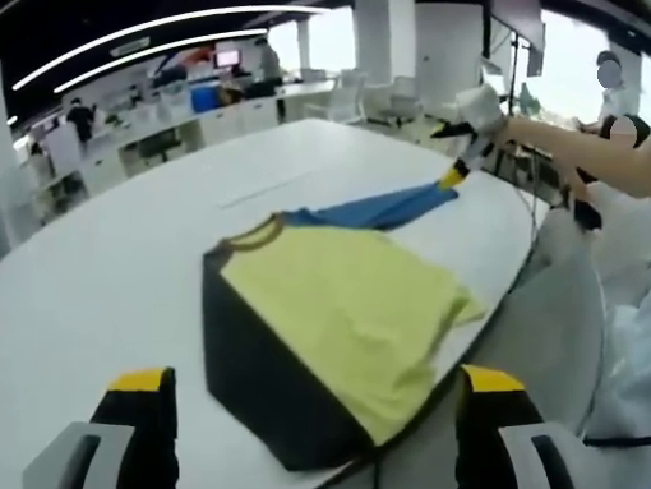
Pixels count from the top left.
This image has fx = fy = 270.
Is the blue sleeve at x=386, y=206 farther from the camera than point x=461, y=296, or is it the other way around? The blue sleeve at x=386, y=206, I'd say.
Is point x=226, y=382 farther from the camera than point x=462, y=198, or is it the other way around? Point x=462, y=198, I'd say.
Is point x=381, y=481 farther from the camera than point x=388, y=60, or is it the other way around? Point x=388, y=60, I'd say.
